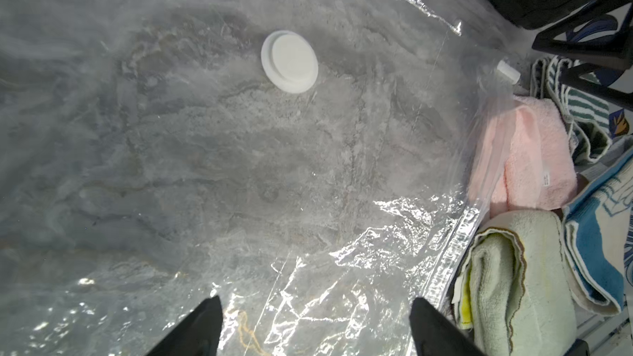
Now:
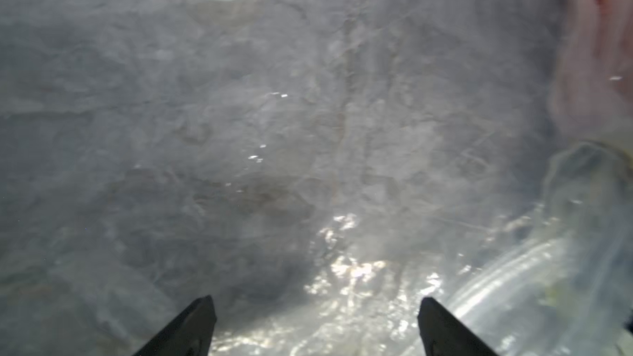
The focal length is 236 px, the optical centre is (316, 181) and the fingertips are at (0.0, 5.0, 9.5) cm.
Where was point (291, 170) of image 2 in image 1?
[316, 221]
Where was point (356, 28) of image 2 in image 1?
[357, 144]
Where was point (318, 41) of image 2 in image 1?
[336, 151]
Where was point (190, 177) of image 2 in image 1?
[263, 220]
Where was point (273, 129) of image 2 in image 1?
[309, 196]
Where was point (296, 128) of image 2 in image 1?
[321, 197]
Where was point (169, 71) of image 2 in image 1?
[261, 162]
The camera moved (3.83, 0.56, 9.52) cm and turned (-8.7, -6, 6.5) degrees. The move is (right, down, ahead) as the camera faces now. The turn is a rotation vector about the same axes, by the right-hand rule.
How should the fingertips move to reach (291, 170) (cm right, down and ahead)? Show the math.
Same point in image 1: (316, 221)
Lens distortion: small
Corrected for the turn = (316, 221) rotated by (8.7, 6, -6.5) degrees = (343, 183)
Disparity in x = 343 - 291 = 52 px
Pixels from centre = 343 - 316 = 27 px
Depth = (focal length * move right - pixels from centre * move ahead) / disparity = (236 * 3.83 - 27 * 9.52) / 52 = (903.88 - 257.04) / 52 = 646.84 / 52 = 12.4 cm
Right of the camera = (x - centre x) * depth / focal length = (291 - 316) * 12.4 / 236 = -1.3 cm
Down from the camera = (y - centre y) * depth / focal length = (170 - 181) * 12.4 / 236 = -0.6 cm
Offset = (right, down, depth) - fingertips = (-1.3, -0.6, 12.4) - (0.0, 5.0, 9.5) = (-1.3, -5.6, 2.9) cm
Would closing now pinch that exact spot? no
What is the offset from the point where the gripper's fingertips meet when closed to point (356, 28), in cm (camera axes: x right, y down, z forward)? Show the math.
Same point in image 1: (357, 144)
Lens distortion: small, but non-square pixels can throw off triangulation
Depth ≈ 13.8 cm
Right of the camera ≈ 2.3 cm
Down from the camera ≈ -8.4 cm
Offset = (right, down, depth) - fingertips = (2.3, -8.4, 13.8) - (0.0, 5.0, 9.5) = (2.3, -13.4, 4.3) cm
Would closing now pinch that exact spot? no
